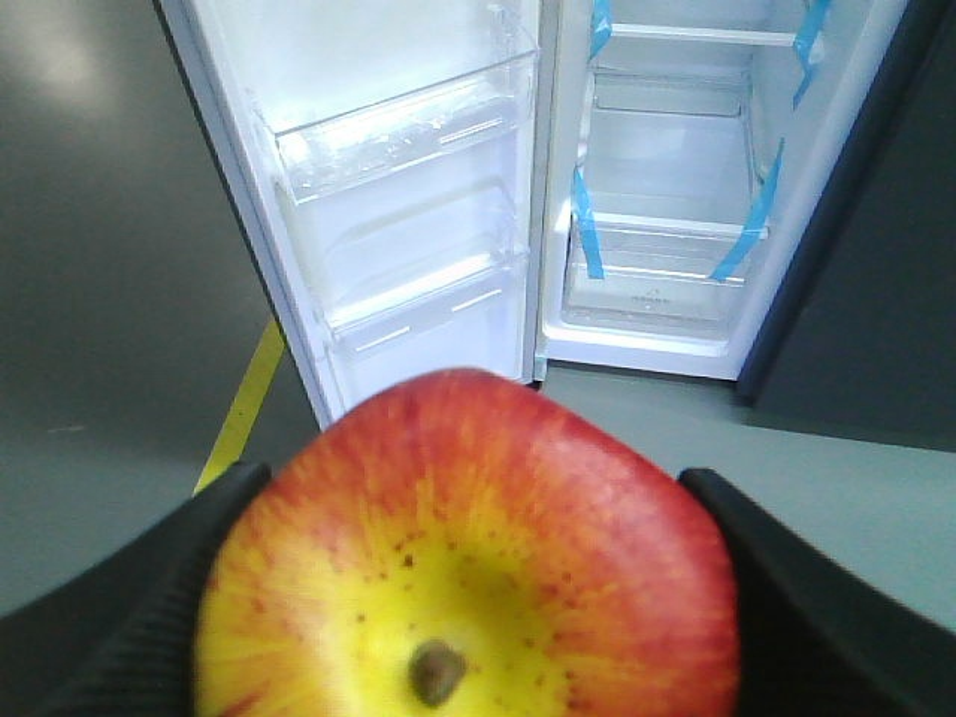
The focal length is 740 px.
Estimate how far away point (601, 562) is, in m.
0.086
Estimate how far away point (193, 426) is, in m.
1.375
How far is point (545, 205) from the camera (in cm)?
101.1
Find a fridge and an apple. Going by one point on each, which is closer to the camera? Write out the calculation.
Fridge: pixel (510, 187), depth ≈ 93.0 cm
Apple: pixel (463, 553), depth ≈ 8.8 cm
Depths: 8.8 < 93.0
Closer to the camera: apple
